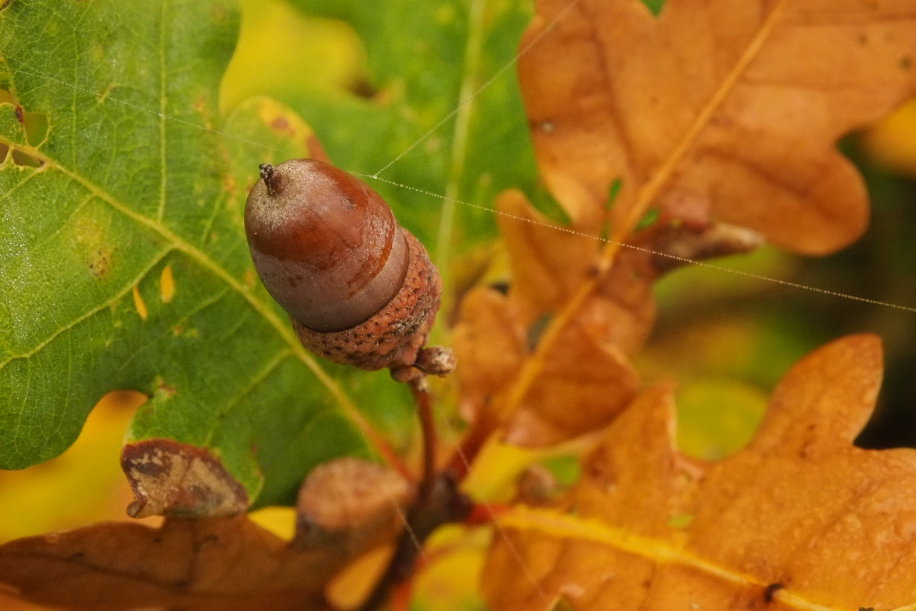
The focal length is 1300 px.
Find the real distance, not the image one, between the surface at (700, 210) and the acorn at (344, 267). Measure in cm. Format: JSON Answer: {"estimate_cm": 5.6}
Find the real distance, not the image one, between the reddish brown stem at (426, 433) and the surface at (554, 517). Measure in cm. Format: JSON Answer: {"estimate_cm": 1.9}
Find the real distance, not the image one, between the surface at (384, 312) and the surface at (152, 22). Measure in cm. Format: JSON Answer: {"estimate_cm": 4.0}
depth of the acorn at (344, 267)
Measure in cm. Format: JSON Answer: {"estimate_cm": 11.9}
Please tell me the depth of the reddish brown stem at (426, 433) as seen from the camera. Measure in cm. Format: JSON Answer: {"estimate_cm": 14.3}
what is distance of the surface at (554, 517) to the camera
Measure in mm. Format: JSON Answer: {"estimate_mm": 149}
